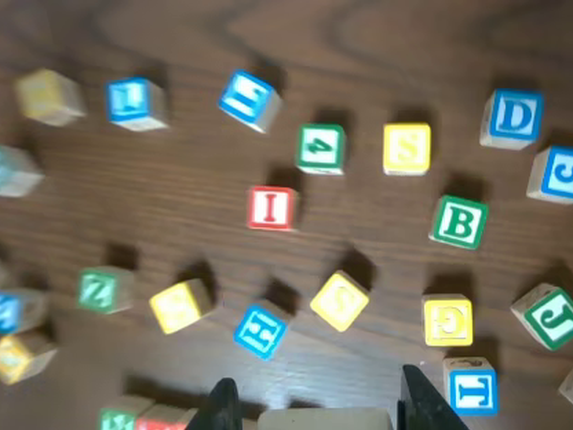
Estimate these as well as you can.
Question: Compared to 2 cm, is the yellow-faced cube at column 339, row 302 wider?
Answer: Yes.

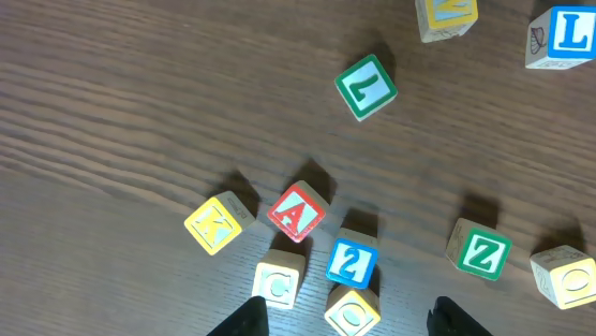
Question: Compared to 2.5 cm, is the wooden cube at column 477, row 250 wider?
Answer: Yes.

